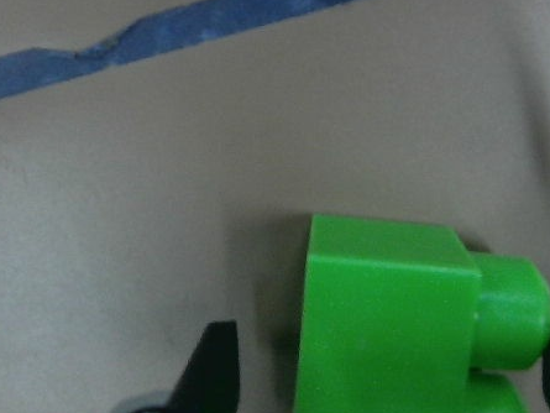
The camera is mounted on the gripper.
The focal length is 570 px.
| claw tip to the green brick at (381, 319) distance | 40 millimeters |
